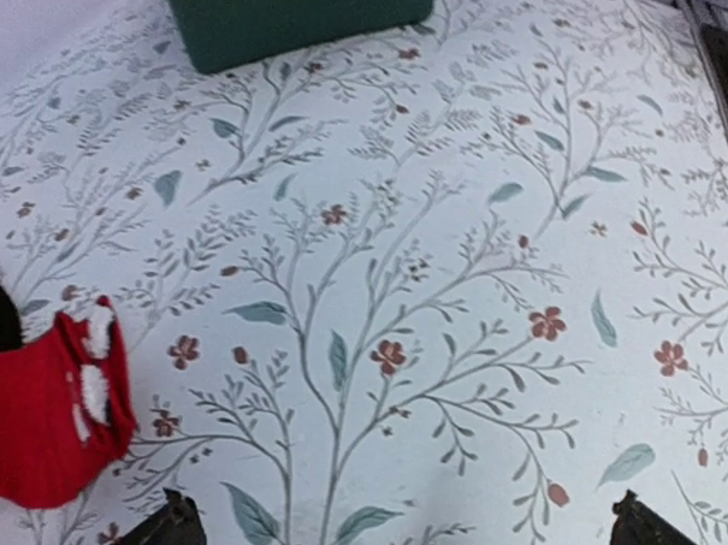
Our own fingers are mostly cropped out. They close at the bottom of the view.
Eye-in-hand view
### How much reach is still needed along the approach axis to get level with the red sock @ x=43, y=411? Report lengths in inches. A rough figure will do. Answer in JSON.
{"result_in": 3}

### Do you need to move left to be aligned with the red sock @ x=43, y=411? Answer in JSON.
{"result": true}

